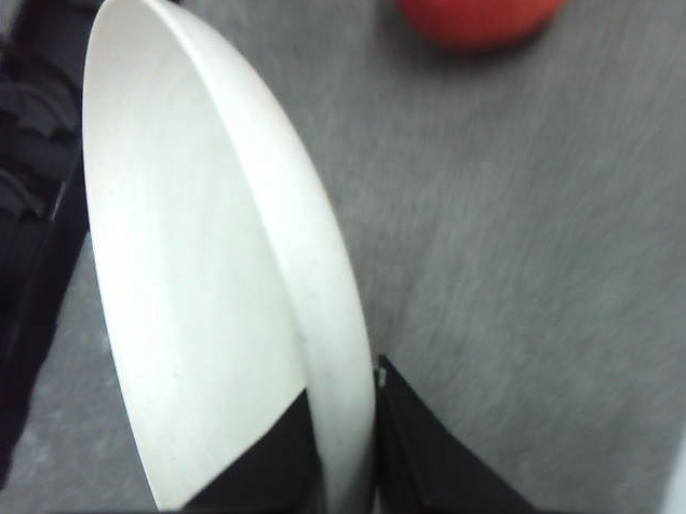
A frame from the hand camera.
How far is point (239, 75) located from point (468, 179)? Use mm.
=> 141
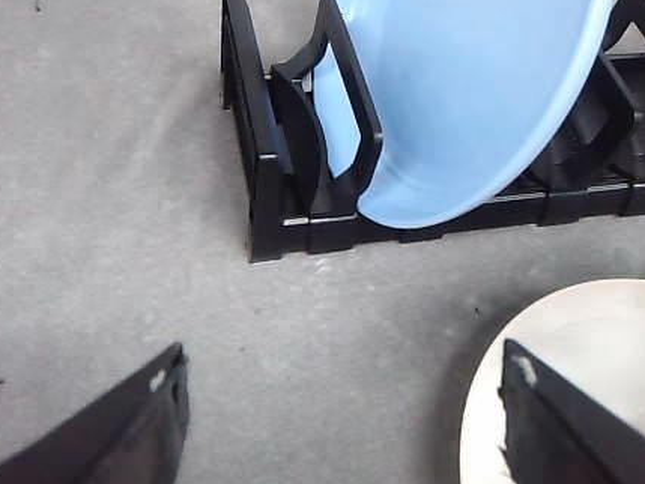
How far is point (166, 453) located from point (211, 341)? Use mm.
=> 207
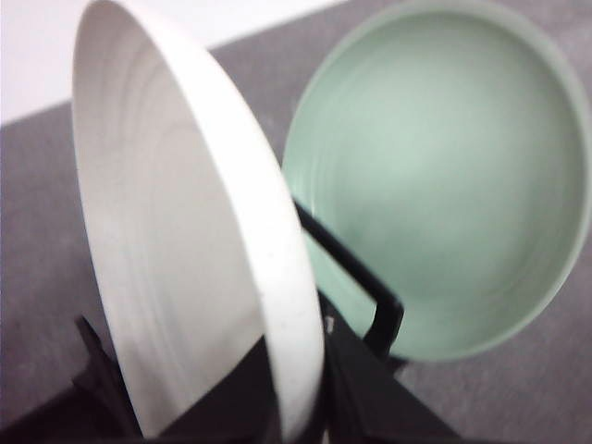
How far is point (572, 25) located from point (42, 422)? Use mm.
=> 729
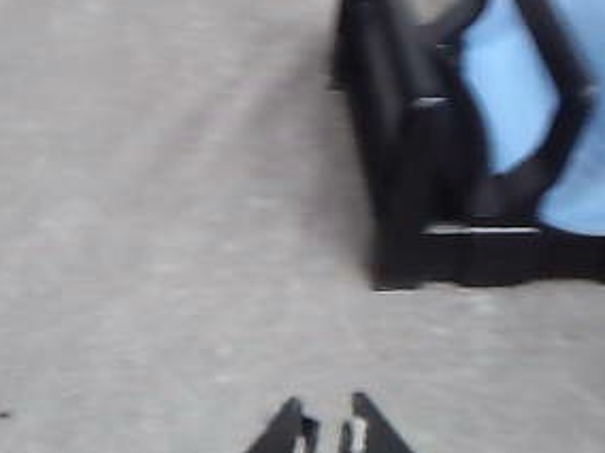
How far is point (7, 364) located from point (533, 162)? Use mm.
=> 170
